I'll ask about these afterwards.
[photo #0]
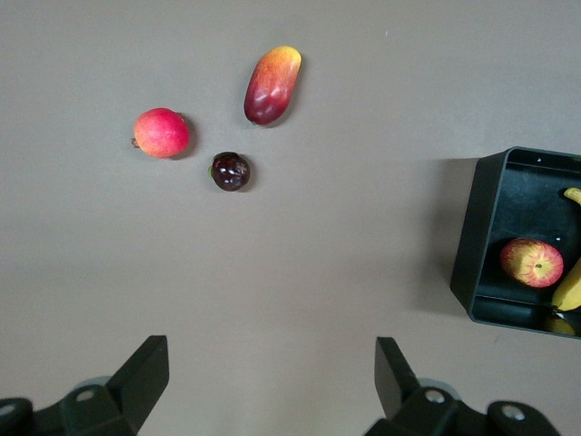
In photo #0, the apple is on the right.
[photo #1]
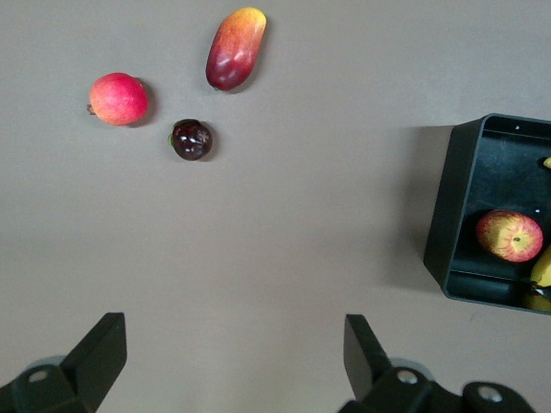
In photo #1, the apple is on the right.
